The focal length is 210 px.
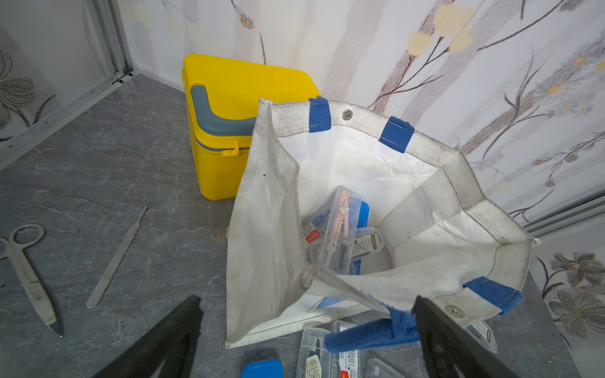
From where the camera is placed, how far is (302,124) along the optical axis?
0.216 m

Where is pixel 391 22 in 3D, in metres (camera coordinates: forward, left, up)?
(0.361, -0.142, 0.262)

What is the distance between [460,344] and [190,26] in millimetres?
539

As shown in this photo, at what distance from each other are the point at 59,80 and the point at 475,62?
73.0cm

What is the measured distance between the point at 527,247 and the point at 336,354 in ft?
0.836

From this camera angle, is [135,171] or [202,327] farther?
[135,171]

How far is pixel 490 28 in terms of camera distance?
1.153 ft

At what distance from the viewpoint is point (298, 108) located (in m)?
0.204

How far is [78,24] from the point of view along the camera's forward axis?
0.359 meters

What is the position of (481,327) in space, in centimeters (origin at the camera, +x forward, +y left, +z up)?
(40.0, -32.8, -24.9)

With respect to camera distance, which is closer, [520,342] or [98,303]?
[98,303]

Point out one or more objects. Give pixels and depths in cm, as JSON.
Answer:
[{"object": "shut yellow box", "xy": [229, 98], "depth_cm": 27.2}, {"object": "scalpel", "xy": [117, 257], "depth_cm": 26.1}]

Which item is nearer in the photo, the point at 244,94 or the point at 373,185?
the point at 244,94

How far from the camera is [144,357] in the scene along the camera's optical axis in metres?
0.067

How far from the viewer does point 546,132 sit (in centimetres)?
46.2

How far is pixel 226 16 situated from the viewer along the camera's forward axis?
0.380m

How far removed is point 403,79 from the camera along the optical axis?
0.422 meters

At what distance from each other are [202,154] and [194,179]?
4.46 inches
